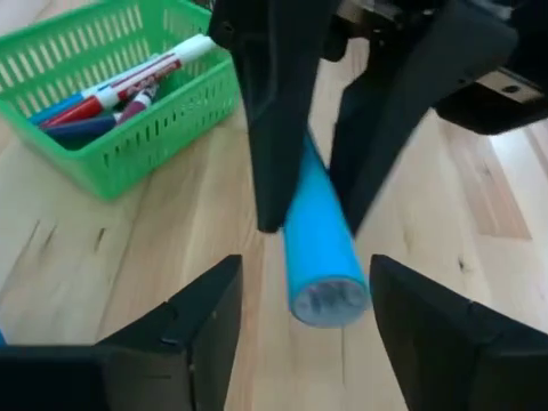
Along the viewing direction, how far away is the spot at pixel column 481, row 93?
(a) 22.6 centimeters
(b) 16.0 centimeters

b

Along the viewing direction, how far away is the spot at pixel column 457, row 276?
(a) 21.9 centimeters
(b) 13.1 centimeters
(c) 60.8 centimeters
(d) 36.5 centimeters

a

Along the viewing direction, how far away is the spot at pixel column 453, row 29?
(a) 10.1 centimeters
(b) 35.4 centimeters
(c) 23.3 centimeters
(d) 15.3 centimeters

a

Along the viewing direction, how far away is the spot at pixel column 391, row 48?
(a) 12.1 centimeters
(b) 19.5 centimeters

a

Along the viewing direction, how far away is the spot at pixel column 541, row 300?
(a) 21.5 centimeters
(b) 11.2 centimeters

a

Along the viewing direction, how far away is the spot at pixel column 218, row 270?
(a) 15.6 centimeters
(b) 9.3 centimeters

b

